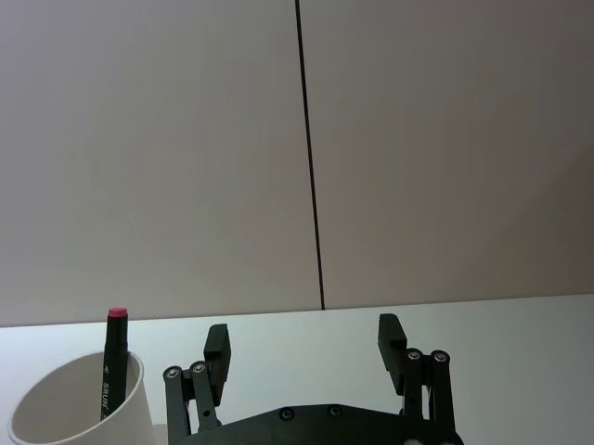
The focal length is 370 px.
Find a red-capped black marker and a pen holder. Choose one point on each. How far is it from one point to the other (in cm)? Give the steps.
Red-capped black marker: at (116, 337), depth ≈ 28.8 cm
Pen holder: at (58, 412), depth ≈ 29.4 cm
Gap in the image plane ≈ 8.0 cm
Depth gap = 29.4 − 28.8 = 0.6 cm
Straight-line distance = √(gap in the image plane² + depth gap²) = √(8.0² + 0.6²) = 8.0 cm
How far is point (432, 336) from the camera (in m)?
0.448
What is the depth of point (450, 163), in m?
0.421
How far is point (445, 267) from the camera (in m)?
0.478
